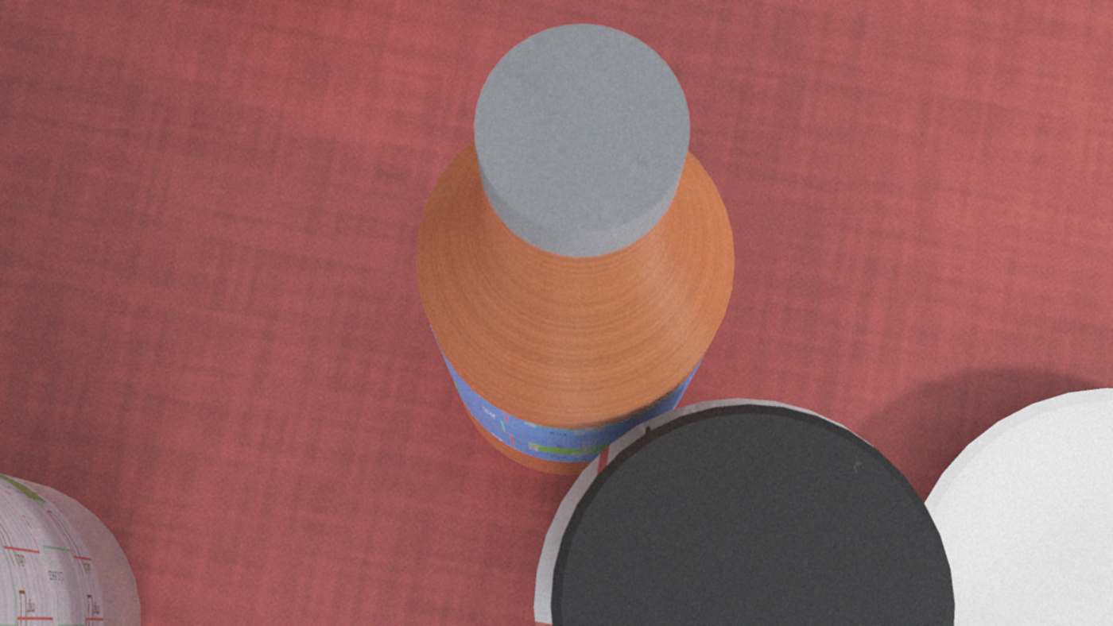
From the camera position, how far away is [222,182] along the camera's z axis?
0.494 metres

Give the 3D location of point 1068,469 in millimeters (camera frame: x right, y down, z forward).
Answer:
(130, 40, 474)

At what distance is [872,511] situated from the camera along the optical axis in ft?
1.134

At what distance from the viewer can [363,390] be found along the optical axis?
485mm

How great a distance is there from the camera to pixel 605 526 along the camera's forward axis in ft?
1.133

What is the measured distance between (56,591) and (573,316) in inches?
5.93

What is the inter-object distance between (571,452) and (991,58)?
17.2 centimetres

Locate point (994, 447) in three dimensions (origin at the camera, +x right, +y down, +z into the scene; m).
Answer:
(0.109, 0.033, 0.462)

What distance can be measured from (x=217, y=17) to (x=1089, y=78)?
235 mm

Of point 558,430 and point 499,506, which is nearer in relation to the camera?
point 558,430

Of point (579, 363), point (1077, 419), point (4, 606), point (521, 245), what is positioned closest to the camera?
point (521, 245)

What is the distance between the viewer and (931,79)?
0.499 m

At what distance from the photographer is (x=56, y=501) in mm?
450

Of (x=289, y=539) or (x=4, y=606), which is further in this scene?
(x=289, y=539)

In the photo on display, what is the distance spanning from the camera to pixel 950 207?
1.617 feet

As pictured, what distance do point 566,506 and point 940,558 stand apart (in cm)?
7.2

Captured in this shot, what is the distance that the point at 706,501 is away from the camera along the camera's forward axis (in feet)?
1.135
